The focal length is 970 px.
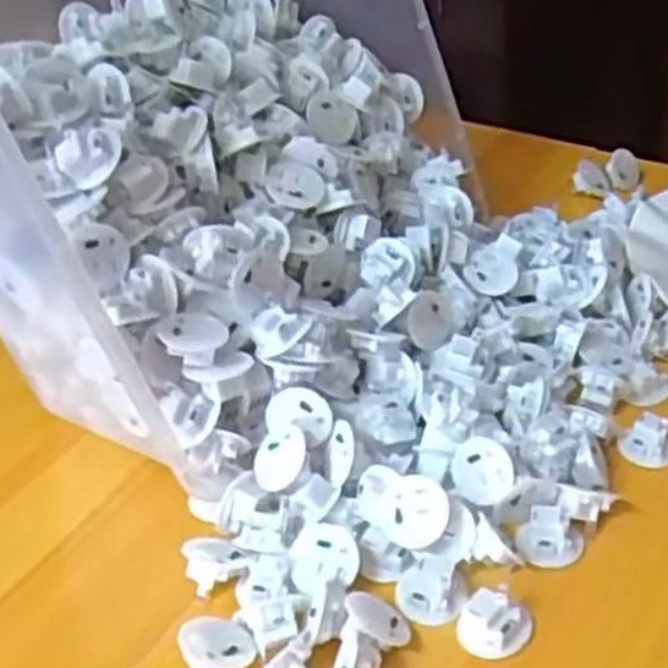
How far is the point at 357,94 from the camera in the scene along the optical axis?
1.963 feet

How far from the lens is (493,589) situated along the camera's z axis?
44.5cm

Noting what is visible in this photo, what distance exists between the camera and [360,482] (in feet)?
1.587

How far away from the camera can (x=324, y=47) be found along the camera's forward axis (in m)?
0.625

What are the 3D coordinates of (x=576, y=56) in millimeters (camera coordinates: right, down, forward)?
(365, -417, 1414)

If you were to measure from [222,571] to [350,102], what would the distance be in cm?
29.1

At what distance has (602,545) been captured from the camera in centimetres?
46.4

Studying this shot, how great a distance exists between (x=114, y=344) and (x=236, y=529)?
10.8 centimetres

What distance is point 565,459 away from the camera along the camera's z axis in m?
0.480

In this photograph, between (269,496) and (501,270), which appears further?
(501,270)

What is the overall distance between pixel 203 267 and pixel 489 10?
3.251ft

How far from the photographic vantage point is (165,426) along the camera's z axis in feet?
1.560

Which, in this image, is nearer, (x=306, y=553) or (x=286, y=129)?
(x=306, y=553)

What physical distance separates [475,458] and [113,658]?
18.9 cm

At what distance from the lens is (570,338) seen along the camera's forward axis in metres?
0.548

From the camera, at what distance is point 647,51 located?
1.405 m

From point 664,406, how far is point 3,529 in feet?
1.182

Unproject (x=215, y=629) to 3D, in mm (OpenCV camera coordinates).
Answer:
(-49, 129, 444)

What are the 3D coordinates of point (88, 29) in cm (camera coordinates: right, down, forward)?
(-13.7, -17.4, 58.3)

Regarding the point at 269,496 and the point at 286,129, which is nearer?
the point at 269,496

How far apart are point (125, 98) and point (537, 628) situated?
1.113 feet
